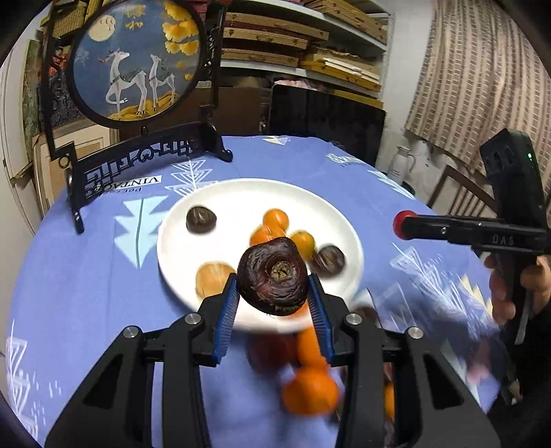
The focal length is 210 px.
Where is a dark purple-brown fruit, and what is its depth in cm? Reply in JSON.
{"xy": [272, 276], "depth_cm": 10.7}
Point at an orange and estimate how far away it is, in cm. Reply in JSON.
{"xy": [312, 392], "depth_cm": 12.0}
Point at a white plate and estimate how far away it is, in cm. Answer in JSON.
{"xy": [240, 203], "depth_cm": 33.8}
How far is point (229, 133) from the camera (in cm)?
116.7
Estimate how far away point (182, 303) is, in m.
0.203
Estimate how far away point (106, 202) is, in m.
0.307
